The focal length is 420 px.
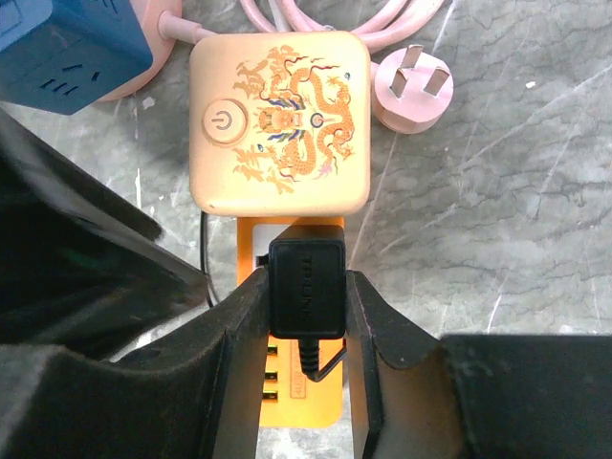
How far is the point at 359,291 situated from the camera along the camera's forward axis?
118 mm

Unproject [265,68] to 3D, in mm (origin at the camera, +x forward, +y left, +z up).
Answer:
(125, 12, 49)

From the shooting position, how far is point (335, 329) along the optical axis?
140mm

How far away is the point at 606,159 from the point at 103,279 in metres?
0.214

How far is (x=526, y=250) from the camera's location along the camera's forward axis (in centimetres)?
19.6

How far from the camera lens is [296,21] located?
0.196 meters

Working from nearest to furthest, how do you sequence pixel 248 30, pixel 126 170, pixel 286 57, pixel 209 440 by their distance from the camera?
pixel 209 440 → pixel 286 57 → pixel 248 30 → pixel 126 170

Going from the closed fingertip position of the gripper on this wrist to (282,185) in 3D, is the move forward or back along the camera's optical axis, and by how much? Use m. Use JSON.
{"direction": "back", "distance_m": 0.023}

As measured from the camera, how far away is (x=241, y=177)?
0.418 feet

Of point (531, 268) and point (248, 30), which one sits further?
point (248, 30)

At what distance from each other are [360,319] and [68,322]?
84mm

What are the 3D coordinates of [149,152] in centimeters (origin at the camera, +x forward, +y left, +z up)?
(24.2, 8.9, 4.4)

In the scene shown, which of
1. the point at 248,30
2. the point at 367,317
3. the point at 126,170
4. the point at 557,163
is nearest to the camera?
the point at 367,317

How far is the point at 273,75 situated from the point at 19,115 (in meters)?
0.217

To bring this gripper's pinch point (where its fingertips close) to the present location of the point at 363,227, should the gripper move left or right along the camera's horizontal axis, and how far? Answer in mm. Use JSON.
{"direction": "right", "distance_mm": 28}

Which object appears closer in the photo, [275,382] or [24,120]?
[275,382]

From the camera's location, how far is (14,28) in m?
0.153

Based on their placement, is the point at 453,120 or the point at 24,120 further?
the point at 24,120

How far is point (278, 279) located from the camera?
14.0 centimetres

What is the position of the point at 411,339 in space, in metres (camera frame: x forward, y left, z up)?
(0.082, -0.021, -0.022)

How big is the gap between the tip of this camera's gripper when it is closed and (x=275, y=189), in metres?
0.039

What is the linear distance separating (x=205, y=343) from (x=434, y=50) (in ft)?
0.595

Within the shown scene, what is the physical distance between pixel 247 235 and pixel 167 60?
12.0cm

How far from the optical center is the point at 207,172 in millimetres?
128

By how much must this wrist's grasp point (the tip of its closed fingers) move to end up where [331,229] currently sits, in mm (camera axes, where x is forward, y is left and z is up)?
(1, -7, 18)

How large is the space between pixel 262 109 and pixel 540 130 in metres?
0.141

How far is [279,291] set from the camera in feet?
0.461
